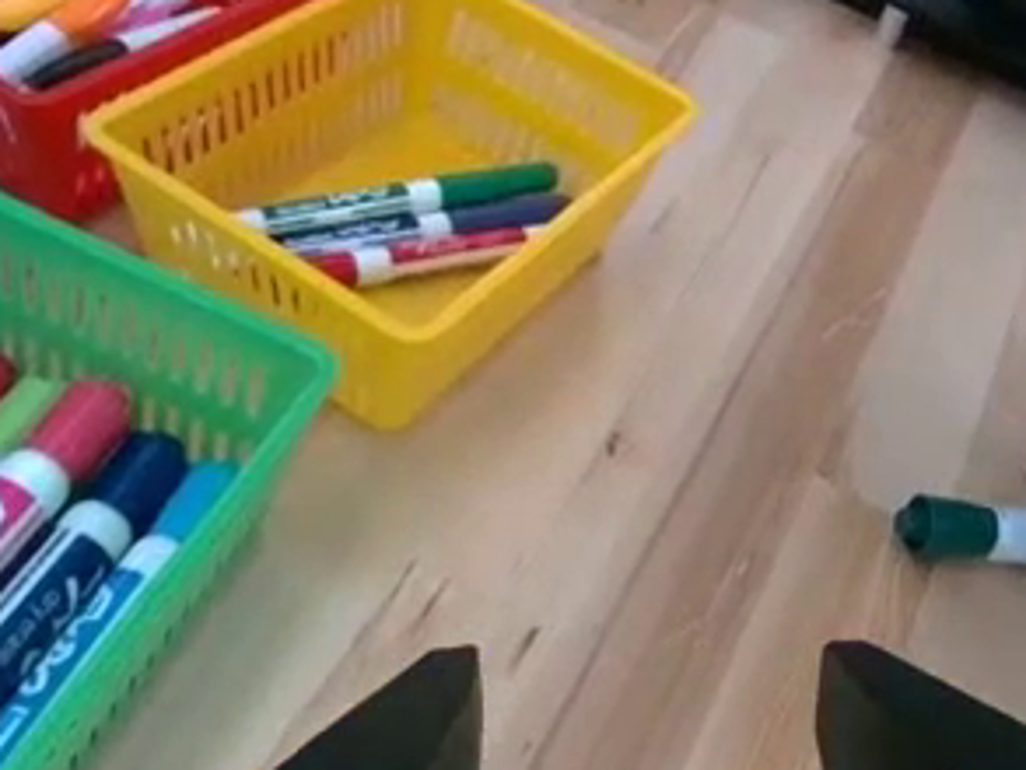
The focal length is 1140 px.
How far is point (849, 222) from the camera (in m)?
0.437
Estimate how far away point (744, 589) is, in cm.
32.1
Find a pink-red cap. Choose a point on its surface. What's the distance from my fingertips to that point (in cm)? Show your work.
Where the fingertips would meet: at (662, 703), depth ≈ 11.0 cm
Pink-red cap: at (78, 435), depth ≈ 27.6 cm
Forward = object depth − fingertip depth = 27.6 − 11.0 = 16.6 cm
Right of the fingertips ≈ -12.6 cm
Down from the fingertips ≈ -3.6 cm
Total distance = √(forward² + right² + down²) = √(16.6² + (-12.6)² + (-3.6)²) = 21.1 cm
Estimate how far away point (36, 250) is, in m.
0.270
